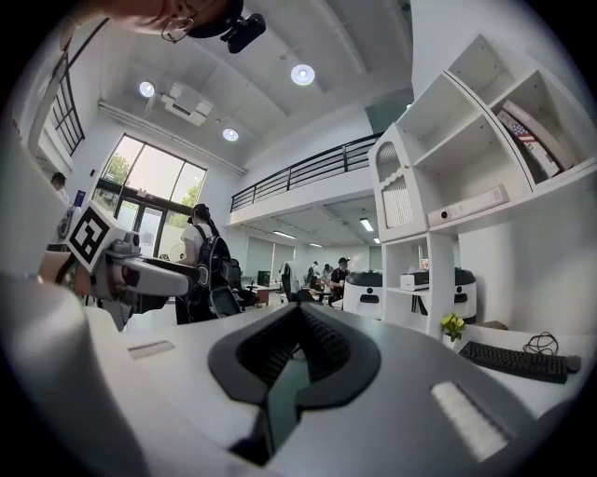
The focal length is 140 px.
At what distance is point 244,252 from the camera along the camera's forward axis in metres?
5.59

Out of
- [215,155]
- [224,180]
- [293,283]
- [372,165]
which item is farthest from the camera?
[224,180]

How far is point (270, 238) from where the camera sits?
620.7 centimetres

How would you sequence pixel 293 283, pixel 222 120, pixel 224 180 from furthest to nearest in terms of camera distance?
1. pixel 224 180
2. pixel 222 120
3. pixel 293 283

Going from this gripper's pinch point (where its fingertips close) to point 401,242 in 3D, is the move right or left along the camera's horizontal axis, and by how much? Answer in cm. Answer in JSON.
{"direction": "right", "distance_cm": 51.4}

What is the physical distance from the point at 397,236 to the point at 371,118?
383.2cm

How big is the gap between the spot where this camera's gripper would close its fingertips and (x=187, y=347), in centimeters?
7.8

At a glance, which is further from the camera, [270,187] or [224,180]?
[224,180]

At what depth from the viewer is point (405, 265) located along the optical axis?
707mm

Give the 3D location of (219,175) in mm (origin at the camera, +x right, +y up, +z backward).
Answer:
(-3161, 2318, -4818)

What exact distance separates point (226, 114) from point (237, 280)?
5.09 metres

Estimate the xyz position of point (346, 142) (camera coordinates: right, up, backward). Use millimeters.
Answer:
(1048, 2115, -2777)

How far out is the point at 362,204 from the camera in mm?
3103

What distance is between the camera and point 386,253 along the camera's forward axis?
0.70 meters

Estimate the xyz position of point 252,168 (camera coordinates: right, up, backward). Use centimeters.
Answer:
(-183.8, 254.7, -491.5)

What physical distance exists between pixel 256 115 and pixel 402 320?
5.63 meters

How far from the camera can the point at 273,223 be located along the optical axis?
16.227 ft

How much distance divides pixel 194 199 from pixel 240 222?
1.94m

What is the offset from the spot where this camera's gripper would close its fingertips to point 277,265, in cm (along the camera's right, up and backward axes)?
(-109.8, -140.8, -650.1)

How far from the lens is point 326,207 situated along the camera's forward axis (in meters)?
3.47

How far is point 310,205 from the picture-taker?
2.97 m

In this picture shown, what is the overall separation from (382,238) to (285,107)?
483.8cm

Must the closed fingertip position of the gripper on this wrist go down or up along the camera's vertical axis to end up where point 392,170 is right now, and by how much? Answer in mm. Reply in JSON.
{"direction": "up", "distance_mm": 414}

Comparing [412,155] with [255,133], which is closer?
[412,155]

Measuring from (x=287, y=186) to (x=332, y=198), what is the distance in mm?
1440

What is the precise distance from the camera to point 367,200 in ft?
9.51

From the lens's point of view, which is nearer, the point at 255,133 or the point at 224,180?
the point at 255,133
